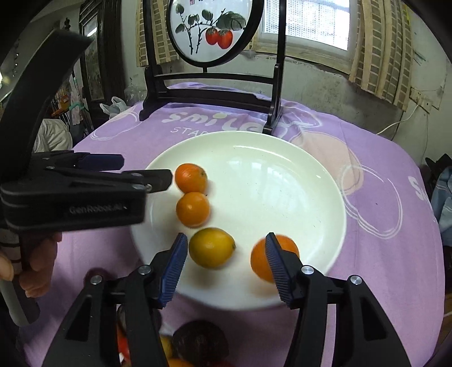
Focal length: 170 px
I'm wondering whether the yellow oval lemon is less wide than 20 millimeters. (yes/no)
No
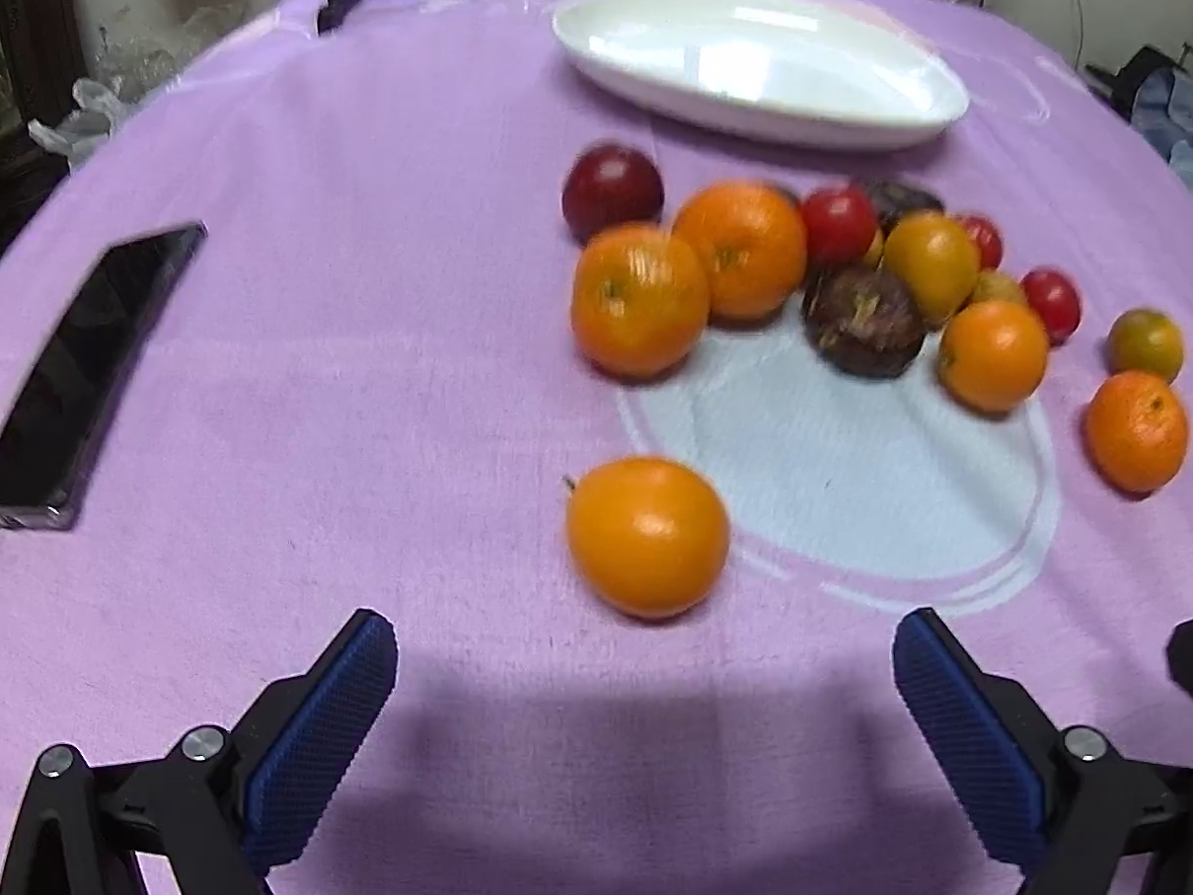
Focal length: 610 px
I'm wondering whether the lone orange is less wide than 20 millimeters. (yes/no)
No
